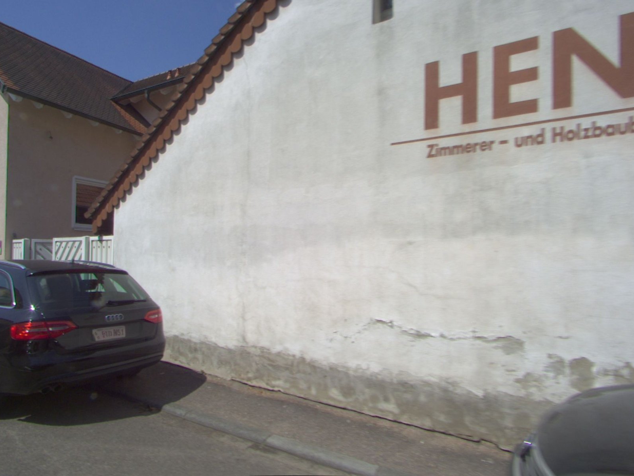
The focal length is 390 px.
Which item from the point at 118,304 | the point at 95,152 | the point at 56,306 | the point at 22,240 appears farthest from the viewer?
the point at 95,152

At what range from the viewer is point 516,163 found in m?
3.25

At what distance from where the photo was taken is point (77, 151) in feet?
34.2

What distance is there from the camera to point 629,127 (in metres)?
2.90

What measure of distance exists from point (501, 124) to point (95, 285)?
4.72 metres

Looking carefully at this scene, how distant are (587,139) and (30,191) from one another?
1116 cm

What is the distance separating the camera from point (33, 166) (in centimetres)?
944

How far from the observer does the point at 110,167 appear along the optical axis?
445 inches

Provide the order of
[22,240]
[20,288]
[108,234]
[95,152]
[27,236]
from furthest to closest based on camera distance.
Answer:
1. [95,152]
2. [27,236]
3. [22,240]
4. [108,234]
5. [20,288]

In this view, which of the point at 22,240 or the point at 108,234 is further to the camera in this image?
the point at 22,240

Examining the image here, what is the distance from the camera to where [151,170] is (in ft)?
18.6

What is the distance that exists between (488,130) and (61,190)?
34.8ft

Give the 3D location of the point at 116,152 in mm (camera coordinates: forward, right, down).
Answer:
(11488, -6080, -2474)

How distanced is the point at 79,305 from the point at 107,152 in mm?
8290

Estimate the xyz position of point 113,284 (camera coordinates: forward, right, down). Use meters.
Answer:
(5.06, -2.73, 0.60)

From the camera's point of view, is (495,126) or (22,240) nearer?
(495,126)

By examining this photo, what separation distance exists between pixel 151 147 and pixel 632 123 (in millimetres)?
5383

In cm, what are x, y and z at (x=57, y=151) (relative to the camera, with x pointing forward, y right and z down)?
(998, -689, -220)

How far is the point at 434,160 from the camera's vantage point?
3.57 m

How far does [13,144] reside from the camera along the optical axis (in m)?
9.01

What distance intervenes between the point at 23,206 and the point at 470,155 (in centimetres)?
1033

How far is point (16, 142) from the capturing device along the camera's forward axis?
9.10 m

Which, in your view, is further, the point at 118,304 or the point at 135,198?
the point at 135,198
